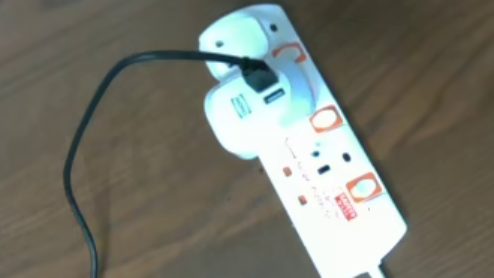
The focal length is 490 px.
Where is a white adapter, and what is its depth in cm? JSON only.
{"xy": [280, 123], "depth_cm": 30.6}
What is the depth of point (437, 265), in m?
0.327
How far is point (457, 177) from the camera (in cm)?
33.3
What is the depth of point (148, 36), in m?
0.397
